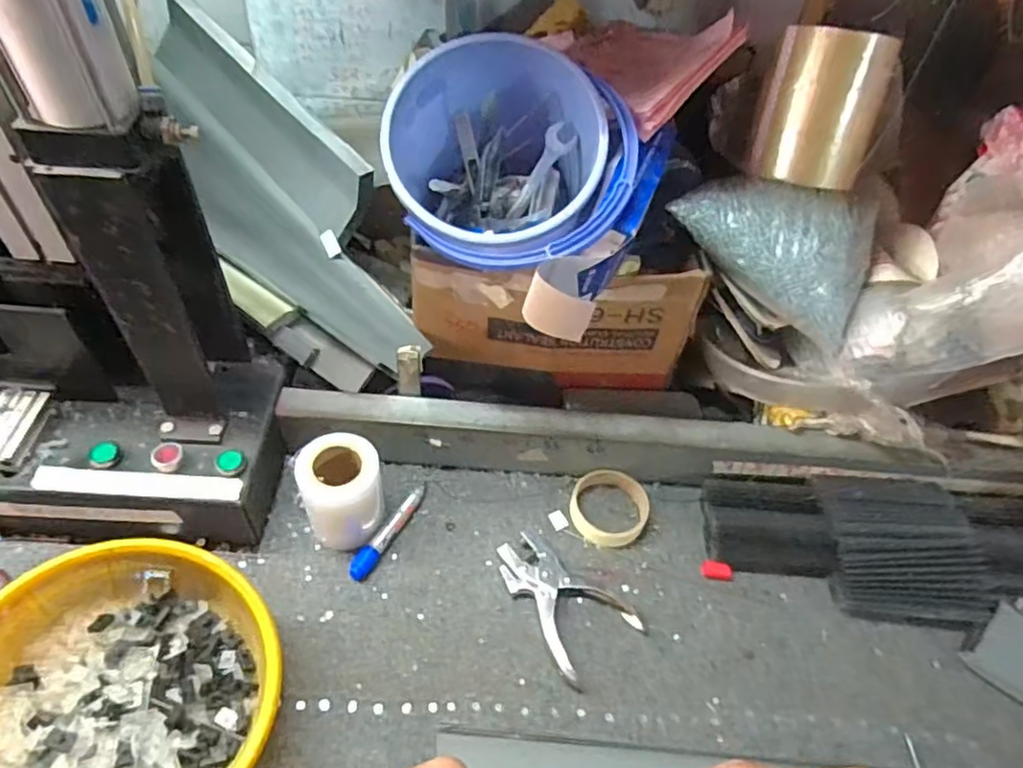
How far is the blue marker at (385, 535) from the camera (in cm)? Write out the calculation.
Edges: (421, 485), (352, 579)
True size across the view ~ 12.5 cm
Size in the image = sqrt((421 - 352)**2 + (579 - 485)**2) = 117 px
Focal length ~ 650 px
Distance = focal length * true size / size in the image = 650 * 12.5 / 117 = 69.4 cm
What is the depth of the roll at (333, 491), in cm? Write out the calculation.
Edges: (338, 432), (338, 551)
True size across the view ~ 12.2 cm
Size in the image = 551 - 432 = 119 px
Distance = focal length * true size / size in the image = 650 * 12.2 / 119 = 66.6 cm
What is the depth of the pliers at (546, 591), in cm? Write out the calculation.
Edges: (497, 547), (645, 632)
True size across the view ~ 17.4 cm
Size in the image = sqrt((645 - 497)**2 + (632 - 547)**2) = 171 px
Distance = focal length * true size / size in the image = 650 * 17.4 / 171 = 66.1 cm
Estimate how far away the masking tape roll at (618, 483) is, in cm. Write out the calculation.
Edges: (568, 508), (650, 508)
True size across the view ~ 9.2 cm
Size in the image = 650 - 568 = 82 px
Distance = focal length * true size / size in the image = 650 * 9.2 / 82 = 72.9 cm
